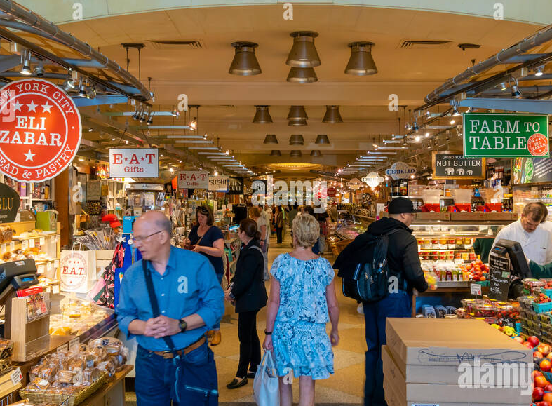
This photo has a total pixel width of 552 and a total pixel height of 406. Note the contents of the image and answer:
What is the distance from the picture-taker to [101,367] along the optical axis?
11.8 ft

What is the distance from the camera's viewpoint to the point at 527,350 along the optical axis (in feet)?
7.35

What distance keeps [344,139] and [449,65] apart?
423 inches

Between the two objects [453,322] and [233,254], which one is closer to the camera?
[453,322]

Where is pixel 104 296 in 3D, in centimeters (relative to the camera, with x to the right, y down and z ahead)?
(-160, 88, 555)

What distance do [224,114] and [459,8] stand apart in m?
10.1

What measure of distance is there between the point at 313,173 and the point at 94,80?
104ft

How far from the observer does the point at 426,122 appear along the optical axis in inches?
362

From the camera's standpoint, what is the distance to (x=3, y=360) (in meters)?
3.21

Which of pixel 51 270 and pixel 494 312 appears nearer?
pixel 494 312

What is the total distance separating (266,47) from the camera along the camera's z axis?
8.35 metres

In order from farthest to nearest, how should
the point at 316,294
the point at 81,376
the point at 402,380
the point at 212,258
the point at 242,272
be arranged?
the point at 212,258 → the point at 242,272 → the point at 316,294 → the point at 81,376 → the point at 402,380

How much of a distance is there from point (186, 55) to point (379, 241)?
17.3 ft

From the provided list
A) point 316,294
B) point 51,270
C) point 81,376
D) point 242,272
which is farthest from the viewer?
point 51,270

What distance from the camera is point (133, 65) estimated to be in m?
9.45

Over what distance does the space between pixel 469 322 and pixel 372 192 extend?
24456 mm

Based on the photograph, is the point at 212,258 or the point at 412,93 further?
the point at 412,93

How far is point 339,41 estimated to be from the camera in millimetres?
8025

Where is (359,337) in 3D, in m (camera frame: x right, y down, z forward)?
(1.16, 1.87, 8.11)

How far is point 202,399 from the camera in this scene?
10.8ft

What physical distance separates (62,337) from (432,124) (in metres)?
8.43

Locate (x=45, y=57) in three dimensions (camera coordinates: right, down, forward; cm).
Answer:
(-179, -112, 468)

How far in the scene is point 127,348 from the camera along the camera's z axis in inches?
194
